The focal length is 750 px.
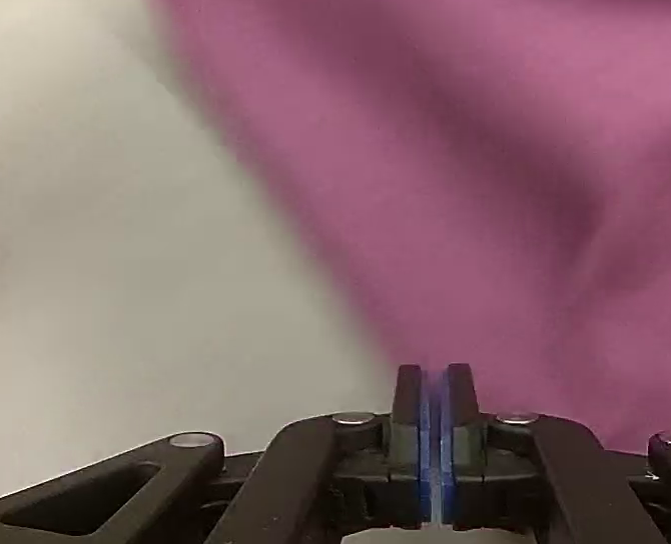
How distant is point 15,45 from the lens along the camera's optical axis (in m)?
0.30

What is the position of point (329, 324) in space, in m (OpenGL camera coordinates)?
(-0.002, -0.014, -0.195)

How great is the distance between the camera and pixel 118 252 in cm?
22.3

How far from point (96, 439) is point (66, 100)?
0.456 feet

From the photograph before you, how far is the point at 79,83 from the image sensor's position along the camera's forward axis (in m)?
0.27

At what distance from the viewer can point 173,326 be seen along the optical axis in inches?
8.07

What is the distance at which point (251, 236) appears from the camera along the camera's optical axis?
0.22 meters

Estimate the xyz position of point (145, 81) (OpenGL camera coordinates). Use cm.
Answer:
(-7.1, 6.8, -26.4)

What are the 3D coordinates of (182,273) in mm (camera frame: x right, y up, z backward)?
(-44, -1, -214)

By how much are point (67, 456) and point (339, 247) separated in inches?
3.70

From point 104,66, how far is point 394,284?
0.16 meters

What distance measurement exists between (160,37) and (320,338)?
15.0 centimetres

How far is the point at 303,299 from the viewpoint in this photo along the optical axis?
0.660 ft

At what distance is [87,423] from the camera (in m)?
0.19

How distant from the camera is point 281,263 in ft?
0.69

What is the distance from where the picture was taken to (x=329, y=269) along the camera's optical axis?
205 mm

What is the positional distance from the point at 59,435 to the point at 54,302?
0.144ft

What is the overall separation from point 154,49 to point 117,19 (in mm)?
33
